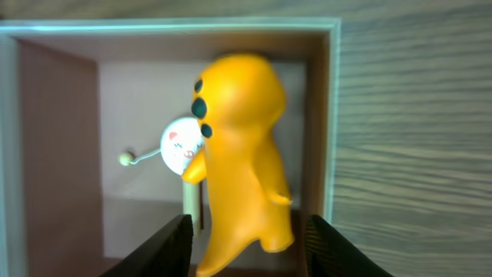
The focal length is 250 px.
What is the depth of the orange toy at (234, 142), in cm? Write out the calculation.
Real span ~ 13.3 cm
Endpoints: (230, 55), (240, 252)
Span in the image = sqrt((240 - 230)**2 + (252 - 55)**2) = 197 px
Depth = focal length * real span / span in the image = 250 * 13.3 / 197 = 16.9 cm
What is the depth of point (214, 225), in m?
0.175
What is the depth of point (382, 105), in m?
0.210
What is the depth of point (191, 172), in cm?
20.0
